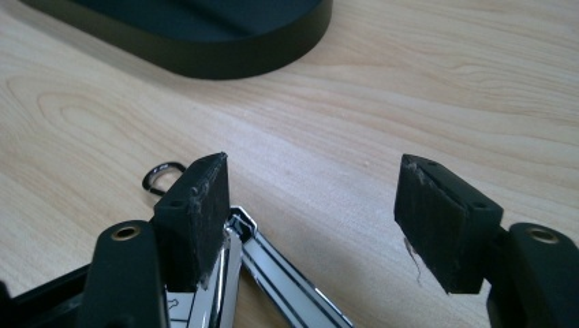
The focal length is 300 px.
(1) What distance is the fob @ [273, 272] from the camera at?
Solution: about 4.9 inches
(2) From the camera's point of view, which is nearer: the tray @ [205, 41] or the surface at [421, 30]?
Solution: the tray @ [205, 41]
(3) Camera-to-surface at [43, 118] range?
Solution: about 6.9 inches
(4) Report the depth value at the surface at [64, 47].
Solution: about 8.1 inches
(5) I wonder if the surface at [234, 228] is further away from the camera than the surface at [231, 153].
Solution: no
